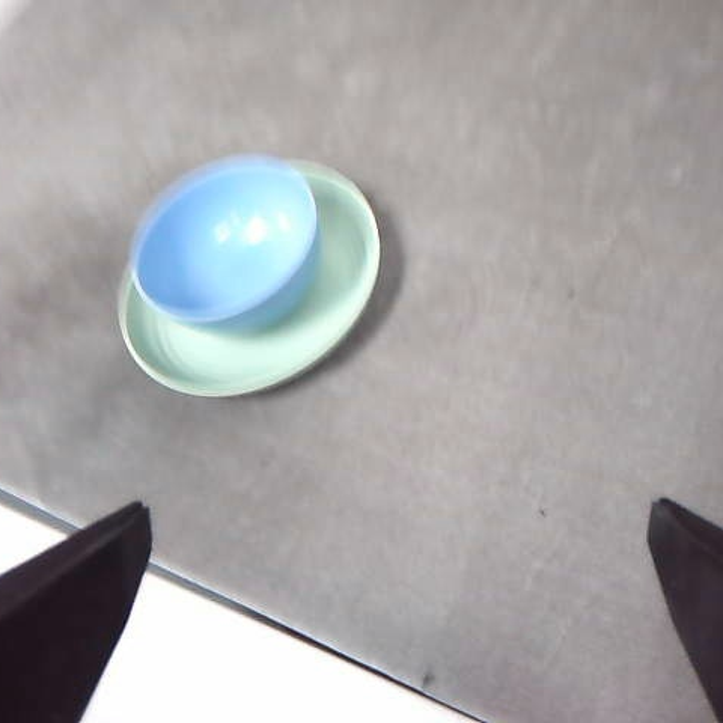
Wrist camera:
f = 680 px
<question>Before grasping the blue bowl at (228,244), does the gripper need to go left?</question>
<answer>yes</answer>
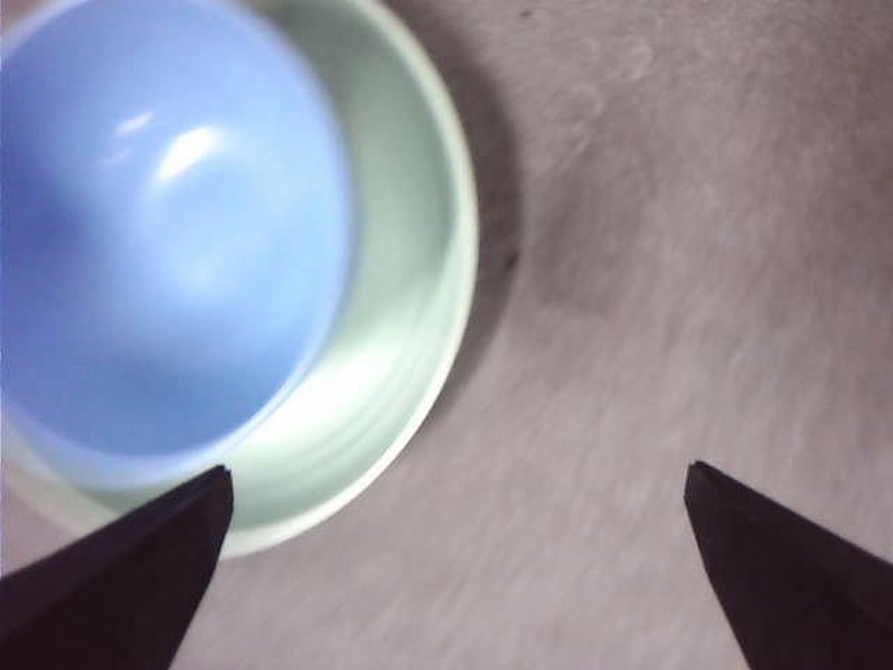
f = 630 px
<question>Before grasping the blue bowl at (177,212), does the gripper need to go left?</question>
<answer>yes</answer>
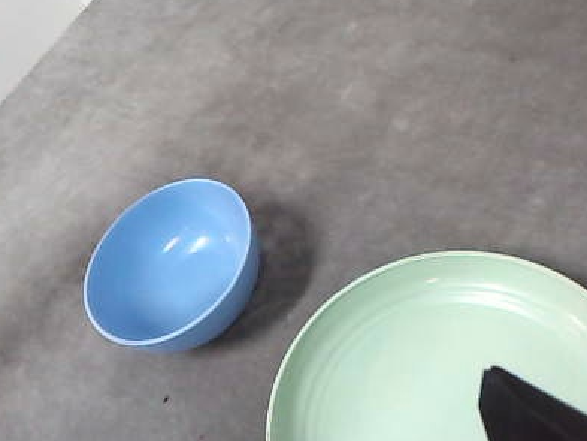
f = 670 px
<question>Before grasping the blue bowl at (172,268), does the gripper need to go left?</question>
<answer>yes</answer>
